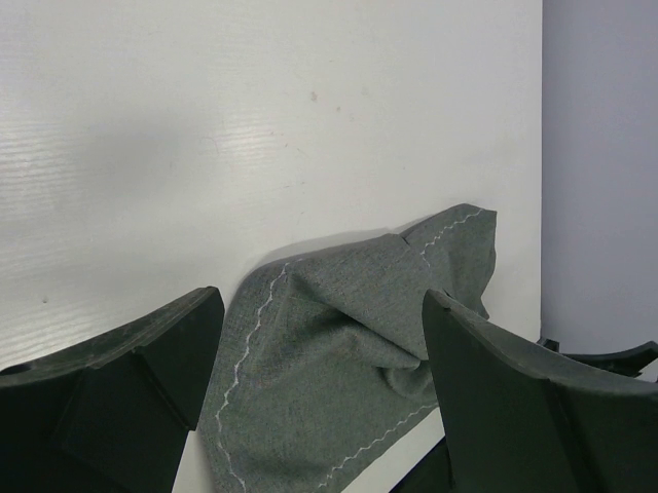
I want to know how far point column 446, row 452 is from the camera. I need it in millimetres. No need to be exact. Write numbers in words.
Five hundred sixty-five millimetres

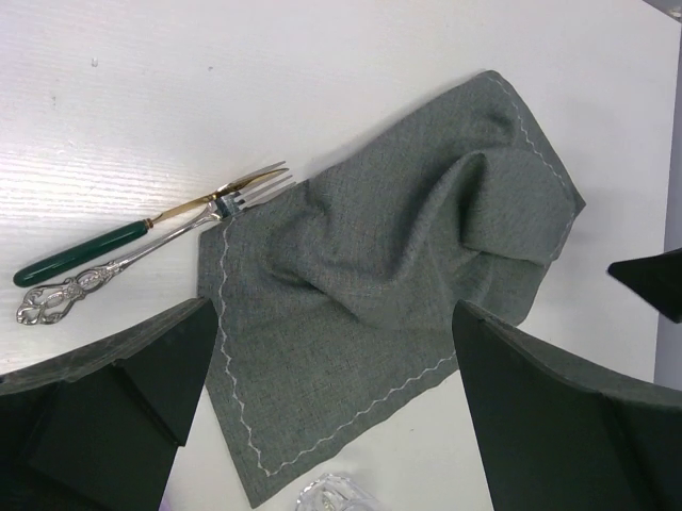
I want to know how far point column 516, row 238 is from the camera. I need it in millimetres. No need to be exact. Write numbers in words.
Four hundred thirty-six millimetres

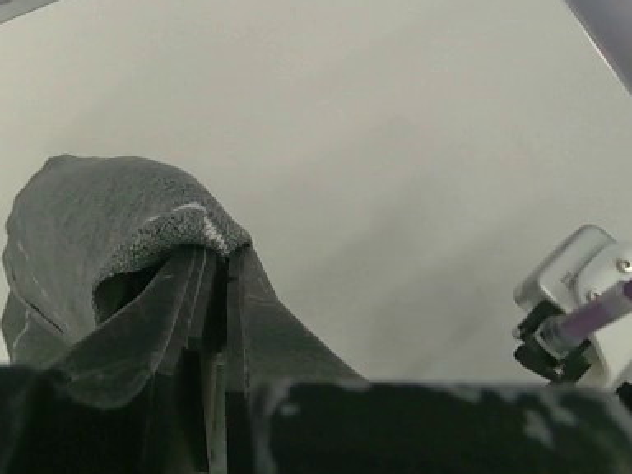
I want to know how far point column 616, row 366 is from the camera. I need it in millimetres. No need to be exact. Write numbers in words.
Two hundred fifty-one millimetres

